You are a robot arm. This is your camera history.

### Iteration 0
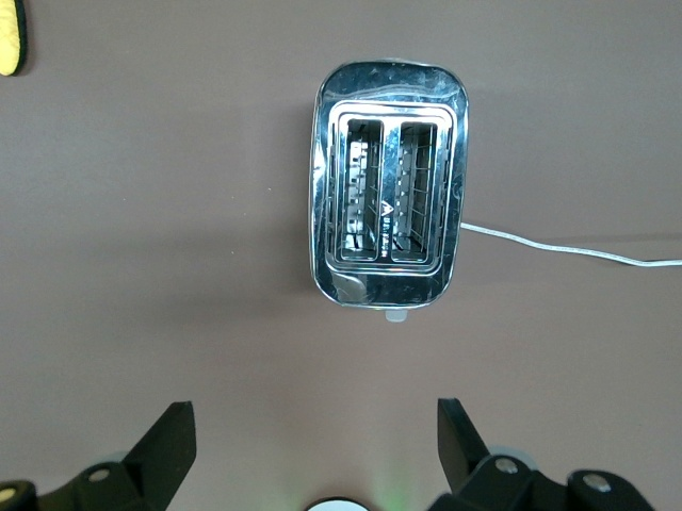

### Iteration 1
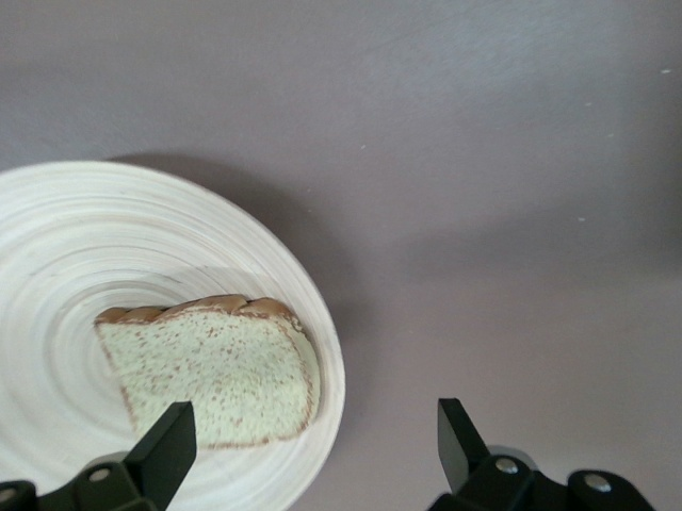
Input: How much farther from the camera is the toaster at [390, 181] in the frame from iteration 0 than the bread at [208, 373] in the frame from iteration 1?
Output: 14.2 centimeters
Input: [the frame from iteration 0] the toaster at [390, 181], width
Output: 15.6 centimeters
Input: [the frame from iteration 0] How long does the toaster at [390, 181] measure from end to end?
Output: 24.2 centimeters
